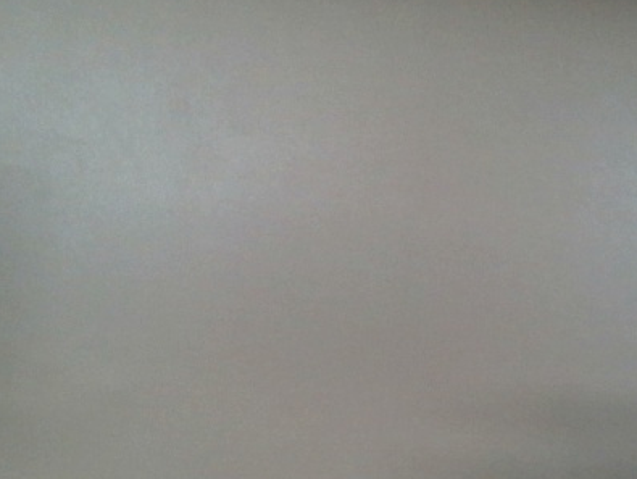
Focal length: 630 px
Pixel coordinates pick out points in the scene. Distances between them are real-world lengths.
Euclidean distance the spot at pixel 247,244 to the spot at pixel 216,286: 4.9 centimetres
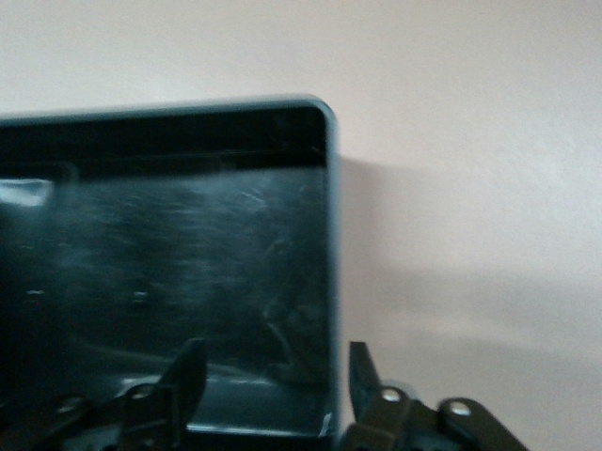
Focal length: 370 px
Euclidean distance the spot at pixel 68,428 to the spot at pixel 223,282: 18.2 centimetres
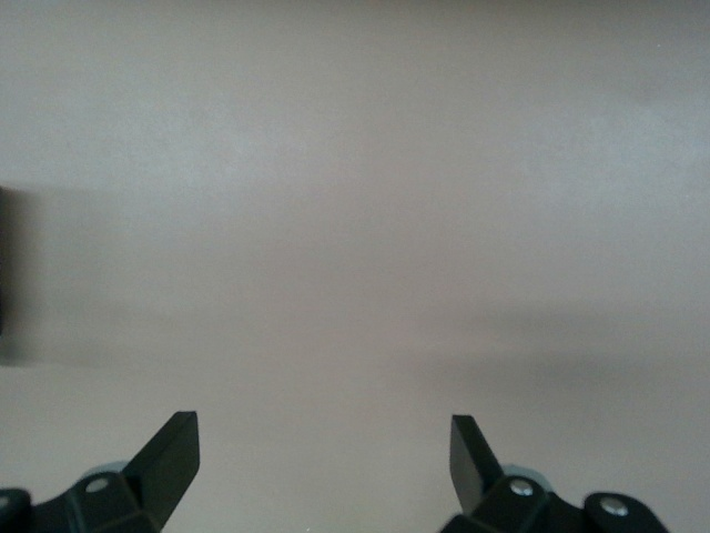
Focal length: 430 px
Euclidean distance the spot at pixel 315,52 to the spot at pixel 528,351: 48.7 centimetres
